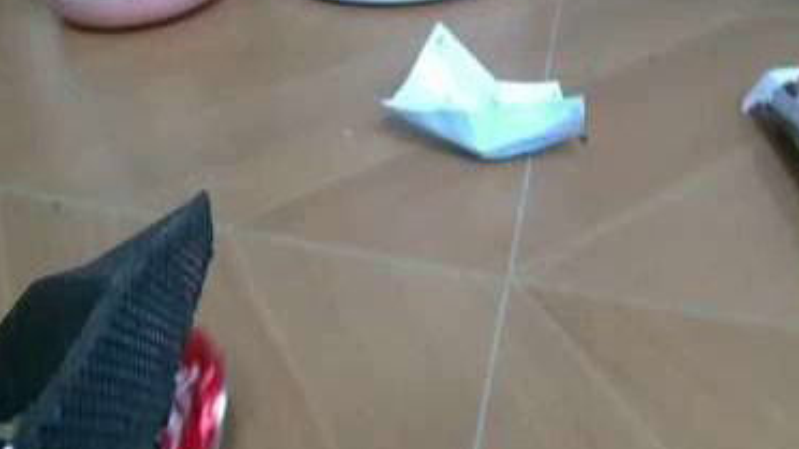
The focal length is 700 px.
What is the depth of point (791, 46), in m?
0.717
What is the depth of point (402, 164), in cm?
57.3
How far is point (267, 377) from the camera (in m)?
0.421
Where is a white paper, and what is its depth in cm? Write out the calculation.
Pixel: (449, 97)
Opposite edges: (413, 67), (557, 140)
Span in the image = √((557 - 413)² + (140 - 67)²) = 161 px
Actual span ≈ 13.4 cm
Distance = focal length × actual span / span in the image = 700 × 13.4 / 161 = 58.3 cm
